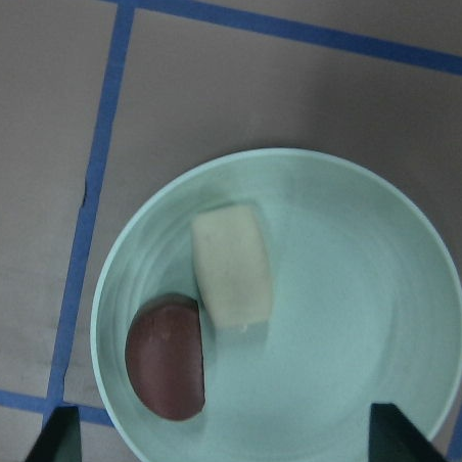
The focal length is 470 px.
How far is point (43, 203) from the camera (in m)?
0.273
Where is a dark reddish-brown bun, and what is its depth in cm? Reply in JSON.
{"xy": [167, 358], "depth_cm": 23.5}
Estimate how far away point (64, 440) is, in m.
0.128
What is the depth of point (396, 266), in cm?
26.2
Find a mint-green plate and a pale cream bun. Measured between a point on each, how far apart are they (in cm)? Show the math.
Mint-green plate: at (344, 336), depth ≈ 27.2 cm
Pale cream bun: at (234, 265), depth ≈ 26.0 cm
Difference across the image ≈ 7.7 cm
Depth difference = 27.2 - 26.0 = 1.2 cm
Total distance = √(difference across the image² + depth difference²) = √(7.7² + 1.2²) = 7.8 cm
